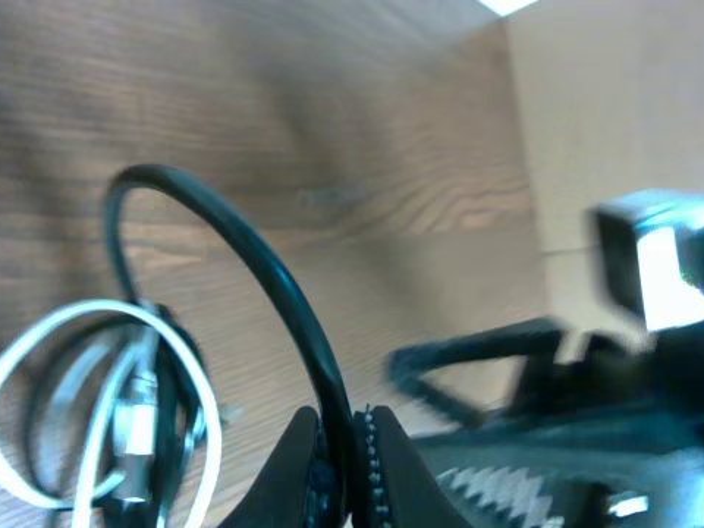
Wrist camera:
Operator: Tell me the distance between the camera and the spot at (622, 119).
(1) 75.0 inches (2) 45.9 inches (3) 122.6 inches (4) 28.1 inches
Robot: (4) 28.1 inches
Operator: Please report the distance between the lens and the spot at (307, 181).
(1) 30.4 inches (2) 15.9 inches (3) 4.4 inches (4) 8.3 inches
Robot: (2) 15.9 inches
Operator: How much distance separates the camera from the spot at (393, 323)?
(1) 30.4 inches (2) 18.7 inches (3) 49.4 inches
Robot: (2) 18.7 inches
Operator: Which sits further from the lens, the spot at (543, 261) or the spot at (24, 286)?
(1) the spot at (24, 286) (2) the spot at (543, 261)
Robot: (2) the spot at (543, 261)
